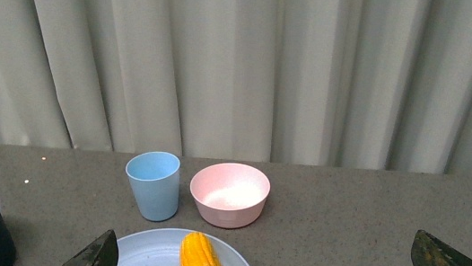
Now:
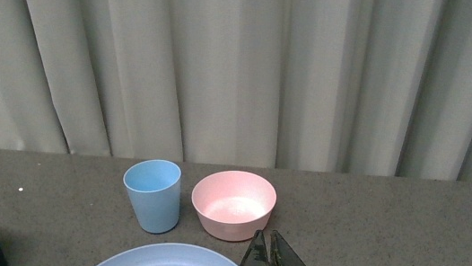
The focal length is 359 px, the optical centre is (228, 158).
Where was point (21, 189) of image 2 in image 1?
[26, 181]
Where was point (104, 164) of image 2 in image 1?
[106, 158]
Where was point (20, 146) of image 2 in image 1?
[24, 142]
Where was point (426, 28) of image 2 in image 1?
[411, 28]
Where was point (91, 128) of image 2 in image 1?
[94, 123]
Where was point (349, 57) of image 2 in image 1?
[339, 55]
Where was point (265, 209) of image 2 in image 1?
[259, 198]
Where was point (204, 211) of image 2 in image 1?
[202, 200]
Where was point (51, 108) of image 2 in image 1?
[55, 104]
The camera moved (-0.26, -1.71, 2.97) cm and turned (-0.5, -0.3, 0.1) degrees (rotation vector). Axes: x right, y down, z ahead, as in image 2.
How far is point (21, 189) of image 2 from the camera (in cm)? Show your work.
Same point in image 1: (26, 181)
Lens distortion: small
Without the rotation = (26, 181) rotated by (0.5, 0.3, -0.1) degrees = (29, 178)
Disparity in y = 178 - 189 = -11 px
Pixels from centre = 178 - 158 = 20 px
Depth = (focal length * move down - pixels from centre * move ahead) / disparity = (359 * (-1.71) - 20 * 2.97) / (-11) = (-613.89 - 59.4) / (-11) = -673.29 / (-11) = 61.2 cm
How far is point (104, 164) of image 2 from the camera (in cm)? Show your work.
Same point in image 1: (106, 158)
Lens distortion: small
Without the rotation = (106, 158) rotated by (0.5, 0.3, -0.1) degrees = (108, 155)
Disparity in y = 155 - 164 = -9 px, too small to triangulate
Depth ≈ 66.9 cm
